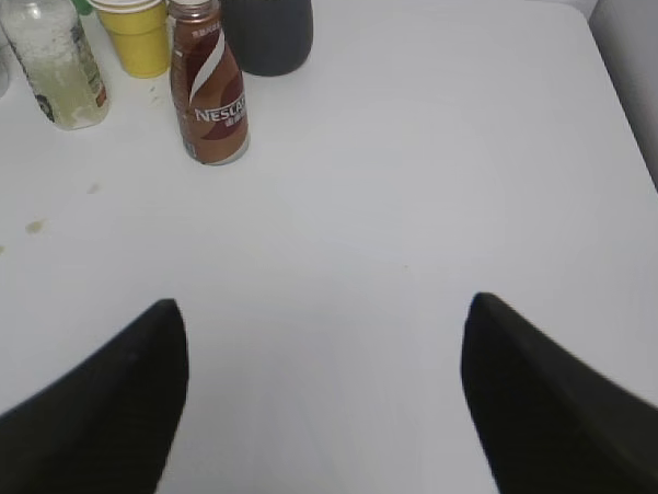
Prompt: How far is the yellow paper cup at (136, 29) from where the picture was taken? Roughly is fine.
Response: 18 inches

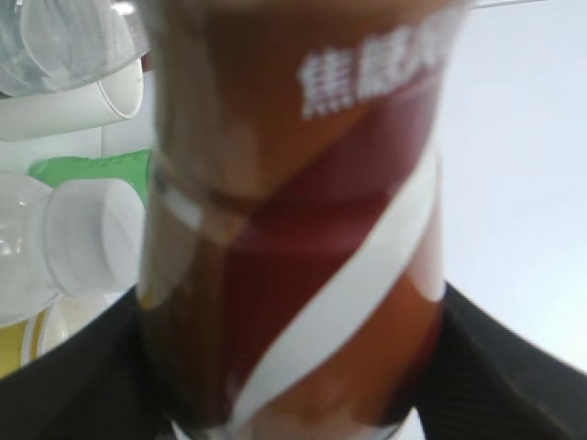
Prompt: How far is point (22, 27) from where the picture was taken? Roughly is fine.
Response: 7 inches

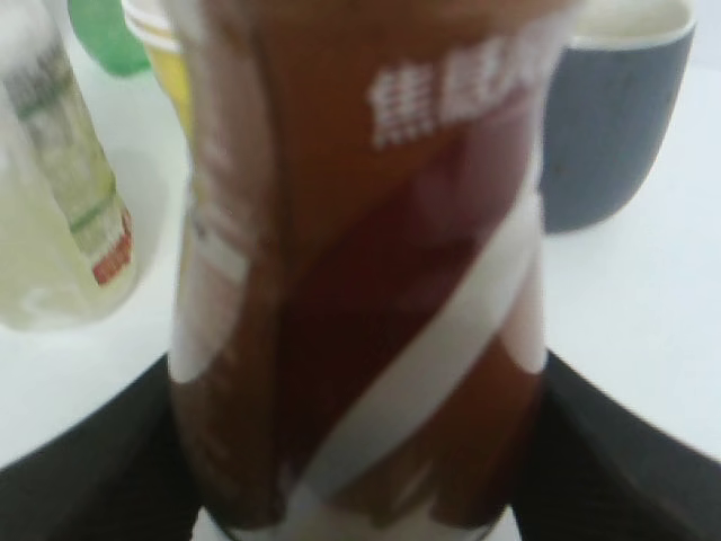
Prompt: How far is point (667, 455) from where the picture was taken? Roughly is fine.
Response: 3 inches

